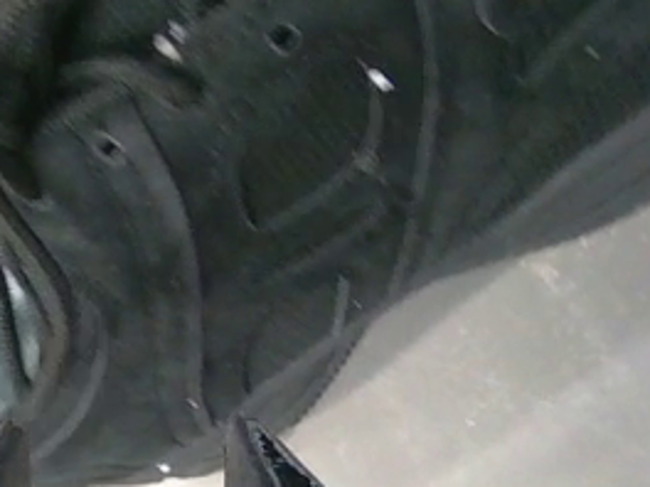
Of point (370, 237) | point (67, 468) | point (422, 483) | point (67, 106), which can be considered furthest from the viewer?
point (422, 483)

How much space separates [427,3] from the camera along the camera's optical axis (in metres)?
0.14

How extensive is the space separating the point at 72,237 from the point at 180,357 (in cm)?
3.4

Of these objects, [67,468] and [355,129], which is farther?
[67,468]

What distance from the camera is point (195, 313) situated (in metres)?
0.16

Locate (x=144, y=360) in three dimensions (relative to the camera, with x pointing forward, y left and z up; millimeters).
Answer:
(171, 33, -21)

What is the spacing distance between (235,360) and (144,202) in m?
0.04

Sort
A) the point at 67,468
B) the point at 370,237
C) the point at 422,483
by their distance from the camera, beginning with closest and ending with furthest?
the point at 370,237, the point at 67,468, the point at 422,483

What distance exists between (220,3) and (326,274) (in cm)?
5.2

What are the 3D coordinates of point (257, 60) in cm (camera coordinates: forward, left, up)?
(14.0, 1.0, 2.6)

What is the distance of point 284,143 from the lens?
149 millimetres

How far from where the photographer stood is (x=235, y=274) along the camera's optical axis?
0.16m

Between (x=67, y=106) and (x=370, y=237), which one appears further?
(x=370, y=237)

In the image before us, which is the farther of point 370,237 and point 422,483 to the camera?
point 422,483

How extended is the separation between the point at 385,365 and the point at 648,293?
0.216 ft

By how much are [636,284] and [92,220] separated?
0.12 meters

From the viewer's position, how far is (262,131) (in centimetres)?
14.6

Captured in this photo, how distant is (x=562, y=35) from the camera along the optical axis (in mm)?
150

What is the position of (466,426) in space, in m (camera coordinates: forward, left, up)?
(0.235, -0.033, -0.044)

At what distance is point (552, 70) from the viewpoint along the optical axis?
153mm

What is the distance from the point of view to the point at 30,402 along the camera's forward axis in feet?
0.60

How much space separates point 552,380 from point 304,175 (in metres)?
0.10

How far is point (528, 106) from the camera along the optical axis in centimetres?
15.7
